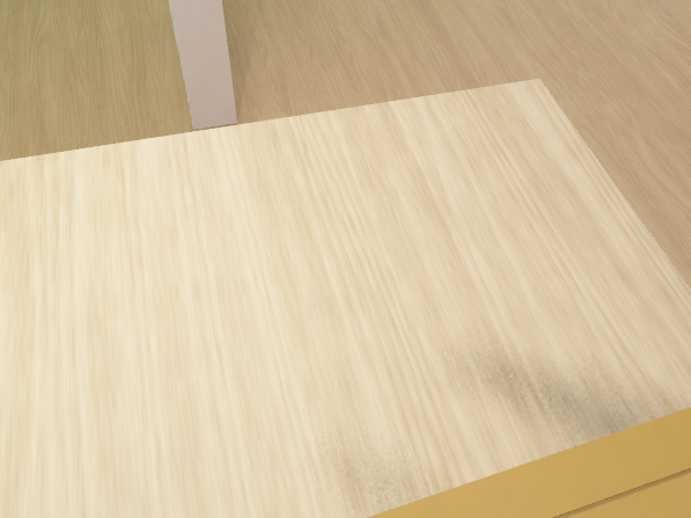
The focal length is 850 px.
Distance, the surface at (52, 188) to the surface at (348, 510)?
[A] 55 cm
[B] 107 cm
[C] 28 cm
=> [A] 55 cm
Estimate how far the surface at (418, 163) lies from the surface at (661, 81) in the physical scene.
[A] 104 cm
[B] 190 cm
[C] 347 cm
=> [B] 190 cm
Is it the case that the surface at (52, 188) is closer to the camera than the surface at (571, 500)?
[A] No
[B] Yes
=> [A] No
Judging from the image, how far is the surface at (208, 451) from the surface at (586, 196)?
[A] 52 cm
[B] 108 cm
=> [A] 52 cm
How do the surface at (586, 196) and the surface at (208, 451) compare, which is closer to the camera?
[A] the surface at (586, 196)
[B] the surface at (208, 451)
=> [B] the surface at (208, 451)
distance camera the surface at (661, 81)
[A] 266 cm
[B] 137 cm
=> [A] 266 cm
I'm trying to figure out how much farther back the surface at (418, 163) is than the surface at (348, 510). Any idea?
[A] 32 cm
[B] 19 cm
[C] 11 cm
[D] 6 cm
=> [A] 32 cm
